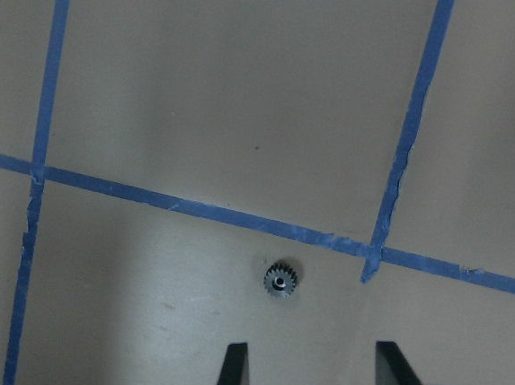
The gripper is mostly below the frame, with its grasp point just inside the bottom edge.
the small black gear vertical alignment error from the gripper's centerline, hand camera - 4 mm up
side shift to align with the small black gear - 12 mm left
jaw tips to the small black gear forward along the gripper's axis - 124 mm
